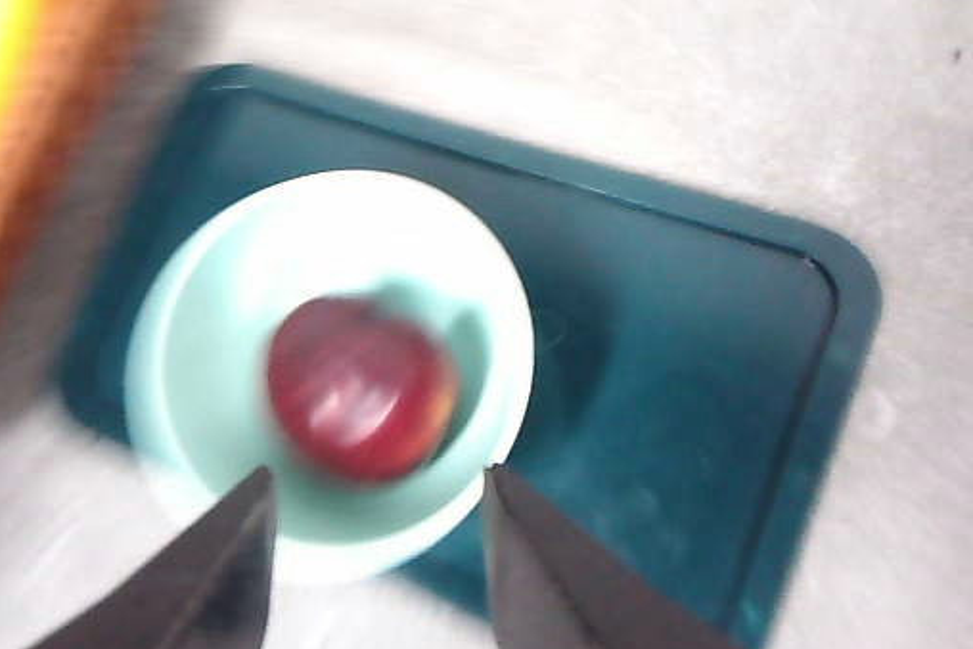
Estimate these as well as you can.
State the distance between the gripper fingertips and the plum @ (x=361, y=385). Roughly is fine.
128 mm
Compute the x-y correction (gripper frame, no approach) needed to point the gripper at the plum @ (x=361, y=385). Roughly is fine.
left 5 mm; down 46 mm
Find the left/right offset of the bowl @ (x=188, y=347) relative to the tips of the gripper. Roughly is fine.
left 62 mm
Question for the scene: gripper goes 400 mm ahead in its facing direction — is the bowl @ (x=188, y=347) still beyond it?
nope
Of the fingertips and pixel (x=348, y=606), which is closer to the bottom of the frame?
pixel (x=348, y=606)
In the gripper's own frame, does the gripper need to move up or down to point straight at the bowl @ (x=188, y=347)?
down
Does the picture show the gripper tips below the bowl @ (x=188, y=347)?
yep
